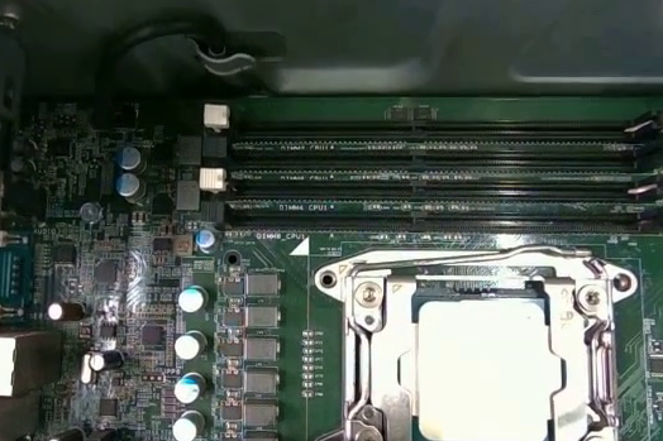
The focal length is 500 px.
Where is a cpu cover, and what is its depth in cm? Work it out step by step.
Position in the image: (489, 372)
Opposite edges: (344, 376), (614, 367)
Span in pixels = sqrt((614 - 344)^2 + (376 - 367)^2) = 270 px
True span: about 8.3 cm
Distance = focal length * true span / span in pixels = 500 * 8.3 / 270 = 15.4 cm
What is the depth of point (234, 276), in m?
0.167
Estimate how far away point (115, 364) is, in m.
0.162
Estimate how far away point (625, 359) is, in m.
0.157
